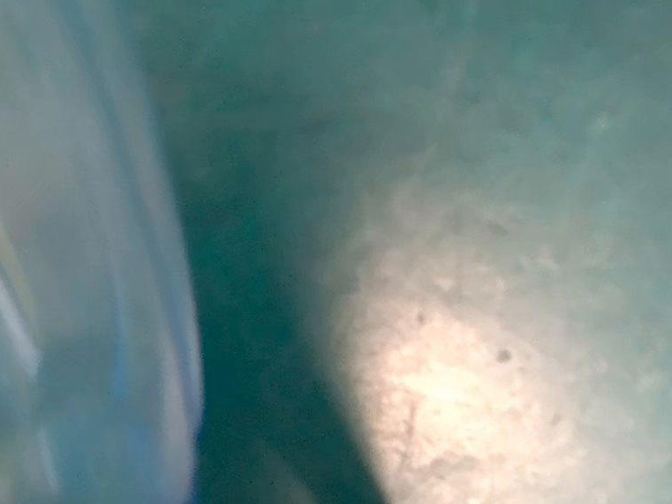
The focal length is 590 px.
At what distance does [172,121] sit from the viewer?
75mm

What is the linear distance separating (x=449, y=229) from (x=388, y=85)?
21 millimetres

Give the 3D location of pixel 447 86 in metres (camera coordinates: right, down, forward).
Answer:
(0.013, -0.020, 0.082)

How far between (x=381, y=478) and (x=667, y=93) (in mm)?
65

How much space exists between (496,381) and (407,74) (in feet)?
0.150

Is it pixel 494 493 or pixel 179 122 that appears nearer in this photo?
pixel 179 122

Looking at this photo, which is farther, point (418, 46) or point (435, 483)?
point (435, 483)

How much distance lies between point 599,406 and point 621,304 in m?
0.016

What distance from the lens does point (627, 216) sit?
9.3cm

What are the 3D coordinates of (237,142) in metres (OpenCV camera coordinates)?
(-0.014, -0.014, 0.078)

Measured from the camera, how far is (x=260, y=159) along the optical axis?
0.080 m

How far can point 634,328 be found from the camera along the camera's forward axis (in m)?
0.100

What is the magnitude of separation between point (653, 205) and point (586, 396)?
0.093 feet

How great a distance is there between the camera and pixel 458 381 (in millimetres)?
98

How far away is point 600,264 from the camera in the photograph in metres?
0.095

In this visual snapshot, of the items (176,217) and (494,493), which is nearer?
(176,217)

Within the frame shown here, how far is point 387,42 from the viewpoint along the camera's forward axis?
0.078 m

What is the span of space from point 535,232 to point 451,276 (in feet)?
0.041

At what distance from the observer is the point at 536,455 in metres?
0.105

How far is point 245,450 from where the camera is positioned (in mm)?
94

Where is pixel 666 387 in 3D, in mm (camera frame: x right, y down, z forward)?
(47, 18, 105)
